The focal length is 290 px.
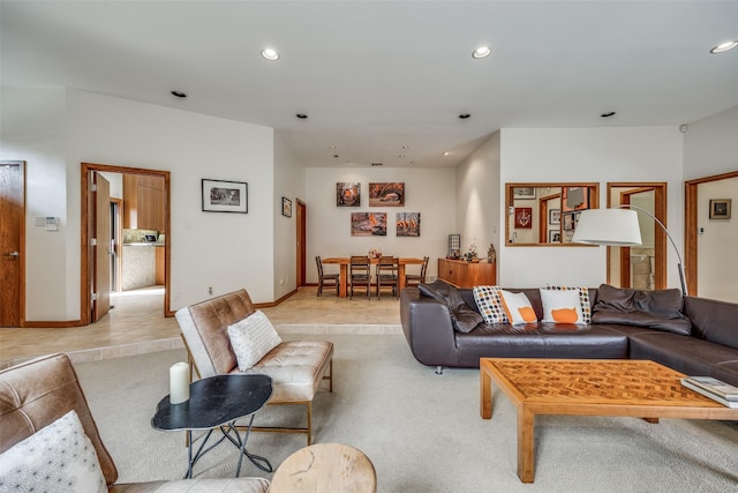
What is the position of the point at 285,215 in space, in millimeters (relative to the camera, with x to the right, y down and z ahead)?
(-1559, -581, 5488)

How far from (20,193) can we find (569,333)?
6.25 m

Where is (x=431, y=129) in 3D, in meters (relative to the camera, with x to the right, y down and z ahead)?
(1.03, -1.90, 4.80)

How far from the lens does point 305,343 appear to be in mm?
2354

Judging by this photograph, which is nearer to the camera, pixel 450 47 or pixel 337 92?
pixel 450 47

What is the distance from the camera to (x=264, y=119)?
4.43 m

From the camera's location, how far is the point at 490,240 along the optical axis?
5168 mm

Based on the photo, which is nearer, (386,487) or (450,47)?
(386,487)

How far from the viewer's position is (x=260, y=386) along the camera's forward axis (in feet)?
5.19

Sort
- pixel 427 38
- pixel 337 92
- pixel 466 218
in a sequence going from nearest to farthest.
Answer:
pixel 427 38 < pixel 337 92 < pixel 466 218

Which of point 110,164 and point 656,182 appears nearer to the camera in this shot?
point 110,164

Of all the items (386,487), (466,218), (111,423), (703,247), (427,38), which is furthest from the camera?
(466,218)

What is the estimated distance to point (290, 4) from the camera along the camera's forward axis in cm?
223

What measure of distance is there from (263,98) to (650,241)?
7.14m

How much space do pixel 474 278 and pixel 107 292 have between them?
18.9ft

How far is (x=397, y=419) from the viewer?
1986 millimetres

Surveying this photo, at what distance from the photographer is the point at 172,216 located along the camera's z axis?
422cm

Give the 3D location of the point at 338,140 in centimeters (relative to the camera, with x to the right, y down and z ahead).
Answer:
(-55, -191, 529)

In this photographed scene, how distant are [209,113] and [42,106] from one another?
1800mm

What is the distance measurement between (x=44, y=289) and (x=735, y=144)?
356 inches

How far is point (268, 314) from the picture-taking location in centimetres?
429

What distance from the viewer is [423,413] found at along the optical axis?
206cm

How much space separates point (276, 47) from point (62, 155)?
3077 millimetres
